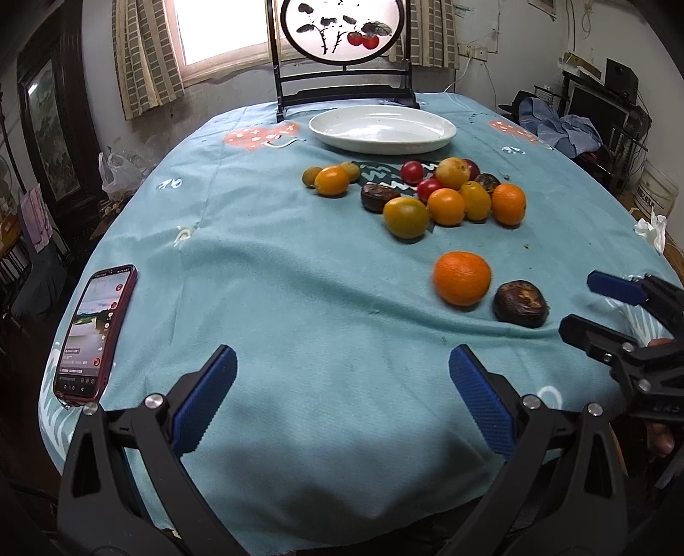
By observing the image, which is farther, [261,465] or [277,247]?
[277,247]

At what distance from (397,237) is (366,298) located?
0.08m

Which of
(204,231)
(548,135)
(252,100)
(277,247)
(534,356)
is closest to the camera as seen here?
(534,356)

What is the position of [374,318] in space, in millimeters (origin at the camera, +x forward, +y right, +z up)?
(175, 22, -32)

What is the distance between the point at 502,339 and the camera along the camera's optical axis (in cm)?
15.1

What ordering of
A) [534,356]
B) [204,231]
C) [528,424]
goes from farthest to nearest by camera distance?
[204,231], [534,356], [528,424]

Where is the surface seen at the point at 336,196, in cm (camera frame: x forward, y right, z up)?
(29.2, -0.6, 8.6)

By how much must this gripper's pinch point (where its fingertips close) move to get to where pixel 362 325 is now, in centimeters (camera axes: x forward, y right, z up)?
(4.1, 1.4, -0.1)

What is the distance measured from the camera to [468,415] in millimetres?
117

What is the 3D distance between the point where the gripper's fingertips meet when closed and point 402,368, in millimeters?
46

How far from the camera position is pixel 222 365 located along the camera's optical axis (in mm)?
95

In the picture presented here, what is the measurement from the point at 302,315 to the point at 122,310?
17.9 centimetres

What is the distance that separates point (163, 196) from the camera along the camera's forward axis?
0.32 m

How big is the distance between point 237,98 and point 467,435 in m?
1.41

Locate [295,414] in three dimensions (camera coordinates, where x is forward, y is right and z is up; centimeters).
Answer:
(12.9, -2.6, -7.9)

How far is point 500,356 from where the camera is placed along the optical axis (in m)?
0.14

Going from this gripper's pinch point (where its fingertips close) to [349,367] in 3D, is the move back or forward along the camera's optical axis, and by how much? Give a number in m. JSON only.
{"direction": "forward", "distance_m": 0.019}

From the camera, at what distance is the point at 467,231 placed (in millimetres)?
236

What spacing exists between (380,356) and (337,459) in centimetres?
6.8

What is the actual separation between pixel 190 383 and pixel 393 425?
0.331 feet

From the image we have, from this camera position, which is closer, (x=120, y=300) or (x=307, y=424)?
(x=307, y=424)

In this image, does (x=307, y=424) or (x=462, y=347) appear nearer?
(x=462, y=347)

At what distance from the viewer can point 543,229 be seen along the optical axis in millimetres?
235

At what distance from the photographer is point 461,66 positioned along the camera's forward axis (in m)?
0.96

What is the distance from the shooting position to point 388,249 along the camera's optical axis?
0.742ft

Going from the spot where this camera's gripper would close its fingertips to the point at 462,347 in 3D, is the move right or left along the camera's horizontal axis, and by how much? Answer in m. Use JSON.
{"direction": "right", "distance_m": 0.052}

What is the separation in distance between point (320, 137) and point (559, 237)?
351 millimetres
